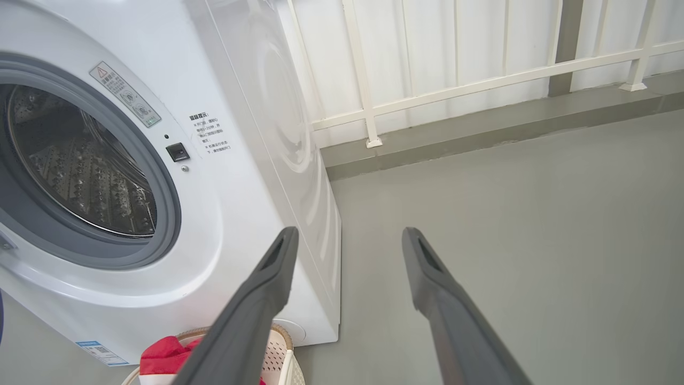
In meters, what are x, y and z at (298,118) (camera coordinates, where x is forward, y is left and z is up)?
(0.587, 0.094, 0.213)

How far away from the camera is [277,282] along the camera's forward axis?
0.082 m

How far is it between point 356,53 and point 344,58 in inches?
3.15

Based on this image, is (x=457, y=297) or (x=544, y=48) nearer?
(x=457, y=297)

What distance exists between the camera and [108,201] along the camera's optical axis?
2.101 feet

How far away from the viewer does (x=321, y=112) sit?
122.2 cm

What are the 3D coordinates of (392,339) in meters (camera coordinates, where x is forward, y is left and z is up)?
(0.541, -0.105, -0.256)

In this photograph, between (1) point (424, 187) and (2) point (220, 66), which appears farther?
(1) point (424, 187)

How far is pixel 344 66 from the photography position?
1.120 meters

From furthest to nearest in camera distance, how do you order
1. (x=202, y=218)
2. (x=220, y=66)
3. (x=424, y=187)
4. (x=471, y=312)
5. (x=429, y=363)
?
(x=424, y=187) → (x=429, y=363) → (x=202, y=218) → (x=220, y=66) → (x=471, y=312)

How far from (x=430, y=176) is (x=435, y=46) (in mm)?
557

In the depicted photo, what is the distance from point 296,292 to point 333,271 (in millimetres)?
179

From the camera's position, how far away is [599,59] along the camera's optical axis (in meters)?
1.050

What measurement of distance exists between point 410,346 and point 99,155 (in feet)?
2.890

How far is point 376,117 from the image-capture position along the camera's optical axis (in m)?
1.291

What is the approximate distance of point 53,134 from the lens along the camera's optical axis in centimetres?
54.9

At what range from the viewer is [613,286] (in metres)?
0.509

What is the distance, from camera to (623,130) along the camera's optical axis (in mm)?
949

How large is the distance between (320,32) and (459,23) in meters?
0.561

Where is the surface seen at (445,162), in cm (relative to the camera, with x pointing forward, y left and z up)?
(108.8, -43.2, 21.5)

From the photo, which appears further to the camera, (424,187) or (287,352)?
(424,187)

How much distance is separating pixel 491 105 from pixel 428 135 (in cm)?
37.5

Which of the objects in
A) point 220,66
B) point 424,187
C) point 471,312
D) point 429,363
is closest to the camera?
point 471,312
